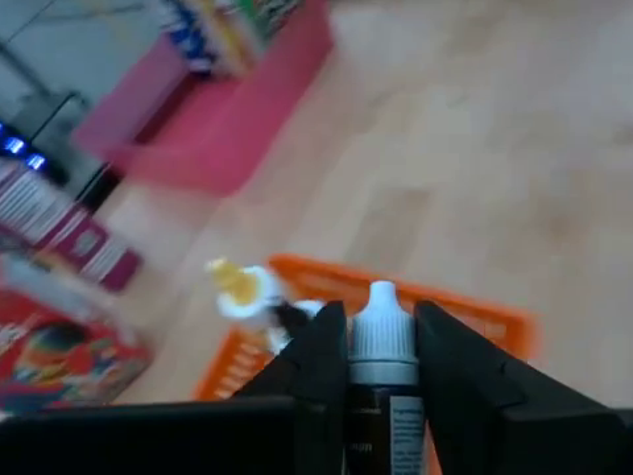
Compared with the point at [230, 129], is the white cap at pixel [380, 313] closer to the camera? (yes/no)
yes
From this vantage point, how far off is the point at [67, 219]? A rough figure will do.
33 centimetres
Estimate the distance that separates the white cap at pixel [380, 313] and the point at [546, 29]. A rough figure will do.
38 centimetres
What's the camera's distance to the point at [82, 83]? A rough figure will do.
304 centimetres
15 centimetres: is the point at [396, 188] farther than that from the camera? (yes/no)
yes
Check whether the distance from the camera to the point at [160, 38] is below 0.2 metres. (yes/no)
no
